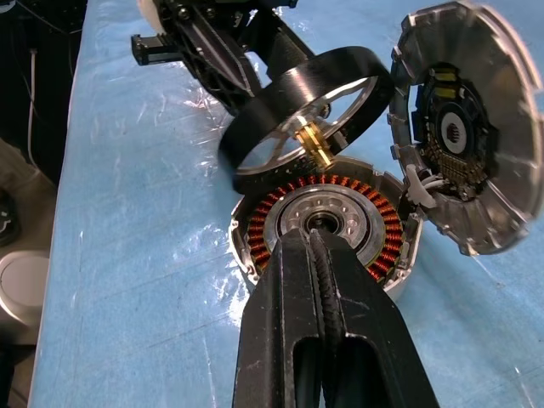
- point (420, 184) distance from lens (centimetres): 14.4
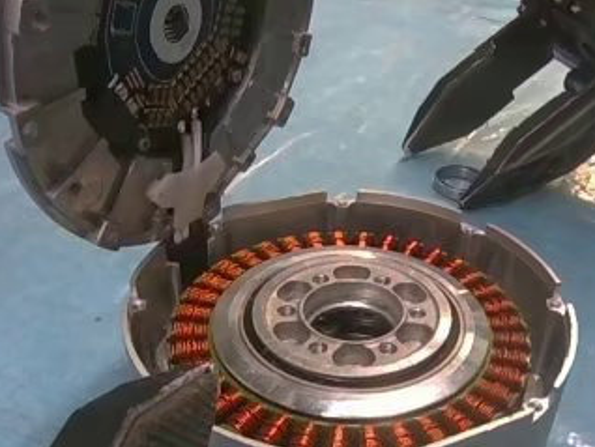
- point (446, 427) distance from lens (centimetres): 13.1
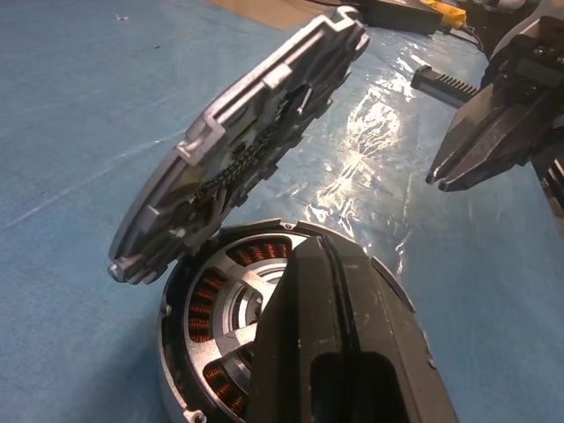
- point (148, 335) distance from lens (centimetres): 13.8
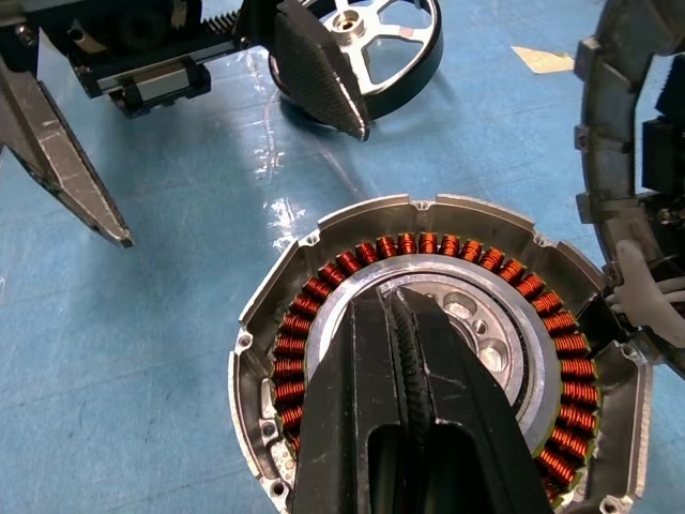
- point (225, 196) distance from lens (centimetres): 18.6
